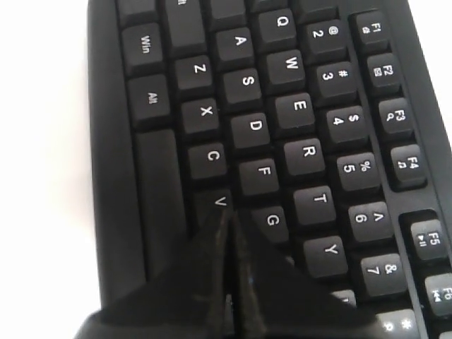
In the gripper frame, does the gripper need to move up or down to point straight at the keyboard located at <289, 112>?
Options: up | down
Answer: up
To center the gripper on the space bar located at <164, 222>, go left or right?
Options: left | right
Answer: left
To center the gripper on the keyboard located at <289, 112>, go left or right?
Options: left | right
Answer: right
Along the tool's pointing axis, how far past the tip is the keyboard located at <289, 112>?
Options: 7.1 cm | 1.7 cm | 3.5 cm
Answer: 3.5 cm
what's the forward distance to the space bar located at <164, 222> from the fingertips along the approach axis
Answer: 1.6 cm
